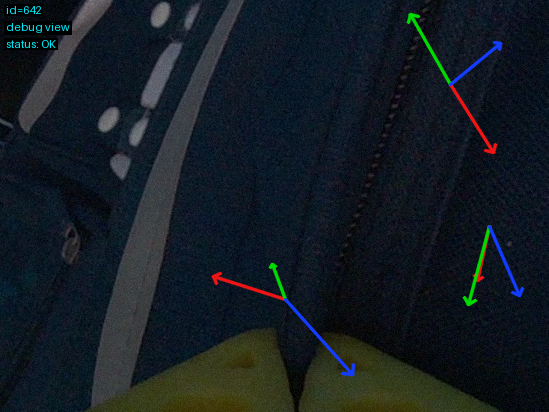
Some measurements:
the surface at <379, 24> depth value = 8.7 centimeters.
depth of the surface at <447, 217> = 9.2 centimeters.
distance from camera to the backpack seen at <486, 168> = 9.2 centimeters.
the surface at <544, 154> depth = 8.9 centimeters.
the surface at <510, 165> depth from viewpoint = 9.1 centimeters.
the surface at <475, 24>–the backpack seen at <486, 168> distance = 2.3 centimeters.
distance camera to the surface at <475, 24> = 9.0 centimeters.
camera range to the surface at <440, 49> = 9.0 centimeters.
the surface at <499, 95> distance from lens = 9.3 centimeters.
